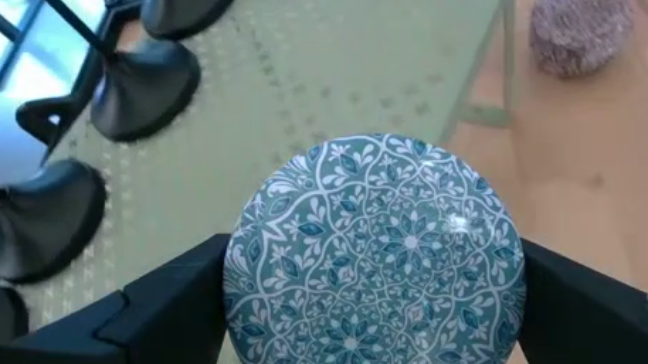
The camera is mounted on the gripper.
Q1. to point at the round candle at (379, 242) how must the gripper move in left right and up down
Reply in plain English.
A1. Roughly 1 millimetre right and 12 millimetres up.

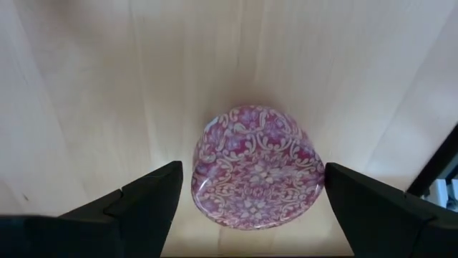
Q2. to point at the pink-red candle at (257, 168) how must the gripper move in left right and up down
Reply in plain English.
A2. Roughly 0 millimetres right and 10 millimetres up.

